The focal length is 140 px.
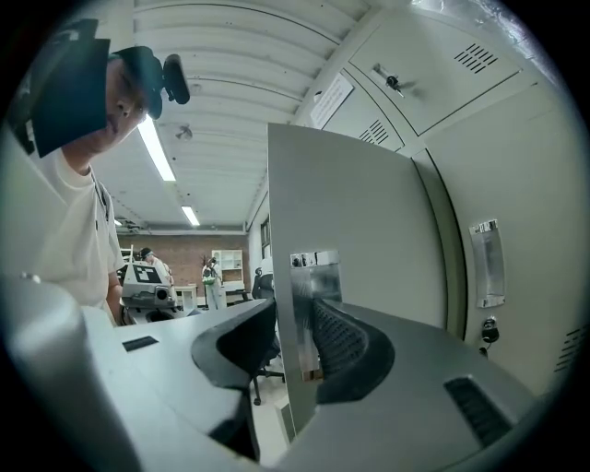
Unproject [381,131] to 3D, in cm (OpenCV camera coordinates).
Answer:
(19.1, -23.0, 24.1)

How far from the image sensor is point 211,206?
334.7 centimetres

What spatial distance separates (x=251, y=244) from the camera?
4.71 m

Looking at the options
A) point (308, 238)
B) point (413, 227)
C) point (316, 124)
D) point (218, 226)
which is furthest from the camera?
point (218, 226)

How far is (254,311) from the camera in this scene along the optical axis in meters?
0.08

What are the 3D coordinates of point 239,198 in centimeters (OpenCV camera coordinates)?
(-142.7, -88.3, 329.5)

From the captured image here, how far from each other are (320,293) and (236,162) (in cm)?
256.2

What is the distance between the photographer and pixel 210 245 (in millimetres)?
4461

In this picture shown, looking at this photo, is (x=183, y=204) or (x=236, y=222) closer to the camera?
(x=183, y=204)

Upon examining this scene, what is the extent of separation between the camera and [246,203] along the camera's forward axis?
3.59m

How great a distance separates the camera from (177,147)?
142.0cm

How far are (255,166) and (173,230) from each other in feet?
12.41

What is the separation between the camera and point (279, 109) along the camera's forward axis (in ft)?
4.31

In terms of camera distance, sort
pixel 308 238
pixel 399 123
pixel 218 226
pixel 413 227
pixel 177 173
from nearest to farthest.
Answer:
pixel 308 238, pixel 413 227, pixel 399 123, pixel 177 173, pixel 218 226

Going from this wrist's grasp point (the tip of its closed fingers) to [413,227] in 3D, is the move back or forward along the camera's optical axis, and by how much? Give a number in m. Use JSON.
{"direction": "forward", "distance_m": 0.034}

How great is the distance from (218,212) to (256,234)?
1395 millimetres

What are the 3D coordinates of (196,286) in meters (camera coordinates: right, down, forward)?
(-3.329, 1.763, 3.926)

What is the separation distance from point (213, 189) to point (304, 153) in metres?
3.24

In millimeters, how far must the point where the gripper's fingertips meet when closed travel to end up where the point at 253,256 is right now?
4562

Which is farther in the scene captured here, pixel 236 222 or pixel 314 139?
pixel 236 222

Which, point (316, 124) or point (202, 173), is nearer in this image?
point (316, 124)

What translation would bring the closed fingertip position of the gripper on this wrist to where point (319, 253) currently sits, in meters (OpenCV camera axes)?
(0.026, -0.037, 0.003)

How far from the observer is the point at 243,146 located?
1.78 m

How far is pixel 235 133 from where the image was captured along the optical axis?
59.62 inches

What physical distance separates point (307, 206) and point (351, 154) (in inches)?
3.18

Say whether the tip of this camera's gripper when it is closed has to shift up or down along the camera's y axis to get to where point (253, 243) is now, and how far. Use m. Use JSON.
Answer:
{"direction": "down", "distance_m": 0.282}

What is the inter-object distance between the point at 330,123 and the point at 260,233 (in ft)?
14.49
